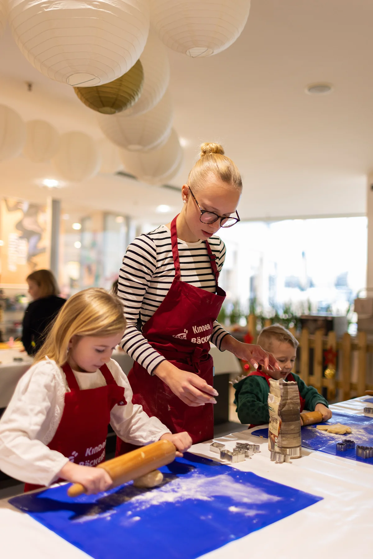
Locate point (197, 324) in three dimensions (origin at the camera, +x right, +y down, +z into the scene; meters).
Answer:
(0.03, 0.14, 1.48)

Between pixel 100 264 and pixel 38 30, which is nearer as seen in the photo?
pixel 38 30

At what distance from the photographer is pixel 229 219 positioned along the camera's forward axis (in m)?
1.45

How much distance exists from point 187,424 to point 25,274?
7.09 meters

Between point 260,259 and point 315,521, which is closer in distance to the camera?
point 315,521

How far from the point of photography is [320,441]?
149 cm

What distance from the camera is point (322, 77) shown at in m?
3.53

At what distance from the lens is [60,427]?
115cm

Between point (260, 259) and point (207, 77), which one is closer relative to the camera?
point (207, 77)

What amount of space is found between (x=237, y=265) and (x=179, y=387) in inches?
356

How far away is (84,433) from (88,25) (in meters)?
1.33

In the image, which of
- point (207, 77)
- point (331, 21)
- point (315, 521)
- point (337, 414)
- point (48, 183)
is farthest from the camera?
point (48, 183)

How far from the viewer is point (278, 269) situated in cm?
962

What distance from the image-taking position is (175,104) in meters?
4.14

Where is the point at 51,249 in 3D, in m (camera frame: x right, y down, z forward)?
(-2.27, -0.50, 8.16)

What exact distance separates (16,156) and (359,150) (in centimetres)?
355

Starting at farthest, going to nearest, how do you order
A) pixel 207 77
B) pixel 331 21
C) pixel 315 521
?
pixel 207 77 → pixel 331 21 → pixel 315 521

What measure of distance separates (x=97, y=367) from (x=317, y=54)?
9.29 feet

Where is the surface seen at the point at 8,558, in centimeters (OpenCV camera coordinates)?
(-29, 45, 79)

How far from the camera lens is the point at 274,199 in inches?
303

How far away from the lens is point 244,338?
6371 millimetres

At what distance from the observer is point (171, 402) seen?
4.84ft

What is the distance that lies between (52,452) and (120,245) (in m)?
8.76
